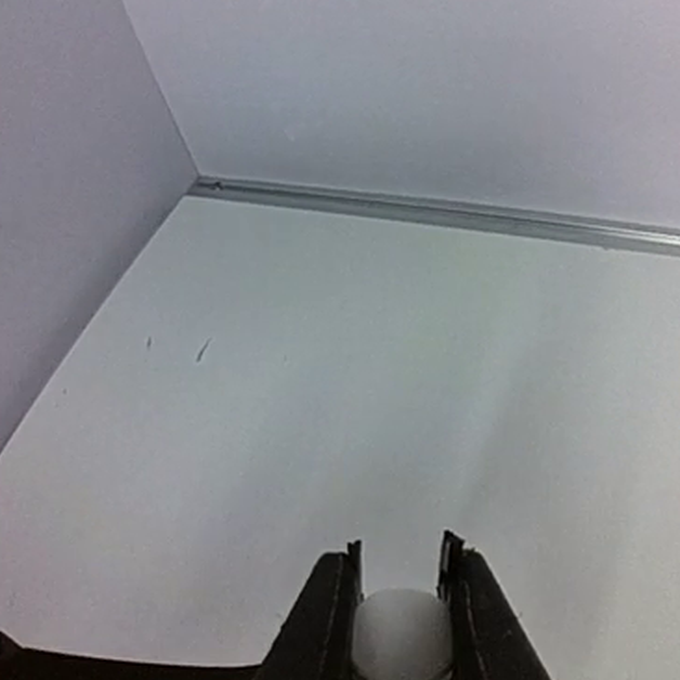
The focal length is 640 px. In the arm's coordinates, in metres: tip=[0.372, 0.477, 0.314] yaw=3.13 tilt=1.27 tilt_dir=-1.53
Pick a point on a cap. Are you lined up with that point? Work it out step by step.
Cap: at (402, 643)
Where the gripper would land if lowered straight down: below the image
Error right in the image: about -0.001 m
Error up in the image: about -0.014 m, ignoring height (the point only appears above the landing spot because of the viewpoint)
Image right, in the arm's axes = (cos(yaw), sin(yaw)) = (cos(3.13), sin(3.13)) = (-1.000, 0.012)
Image up, in the arm's axes = (-sin(yaw), cos(yaw)) = (-0.012, -1.000)
Move = error right * image right + error up * image up = -0.001 * (-1.000, 0.012) + (-0.014) * (-0.012, -1.000) = (0.001, 0.014) m
Goal = tip + move = (0.372, 0.477) + (0.001, 0.014) = (0.373, 0.491) m
Distance to move = sqrt(0.001^2 + 0.014^2) = 0.014 m
Lined up (within 0.02 m)? 0.014 < 0.02, so yes
